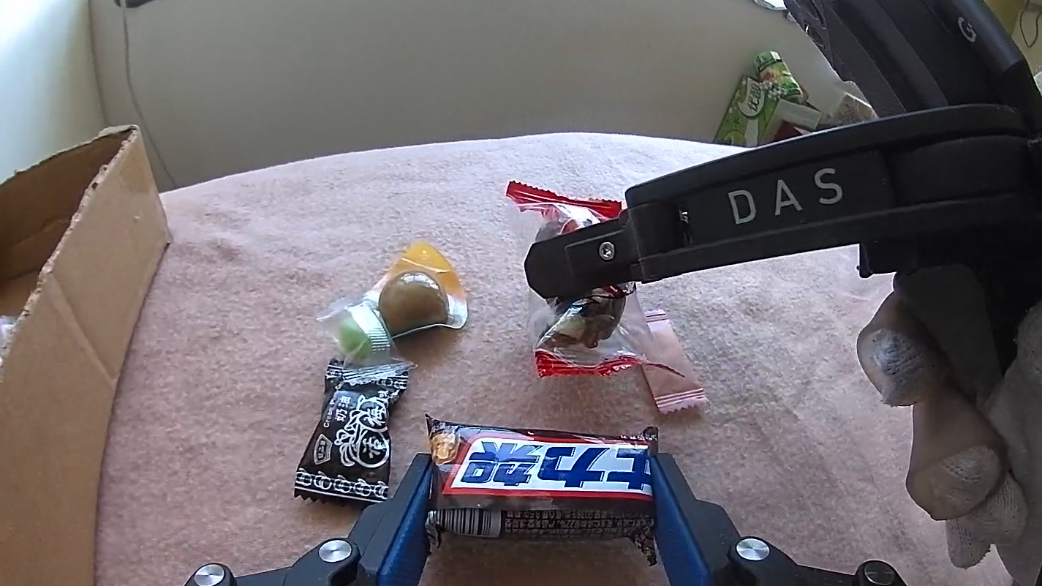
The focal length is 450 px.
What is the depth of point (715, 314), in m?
0.200
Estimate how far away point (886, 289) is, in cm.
26.4
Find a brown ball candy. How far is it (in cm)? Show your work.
Pixel: (412, 301)
Endpoints: (378, 310), (444, 291)
Apparent size = sqrt((444 - 378)^2 + (310 - 291)^2) = 69 px
Real size: about 2.5 cm
Depth = focal length * real size / apparent size = 450 * 2.5 / 69 = 16.3 cm
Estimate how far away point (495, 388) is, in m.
0.153
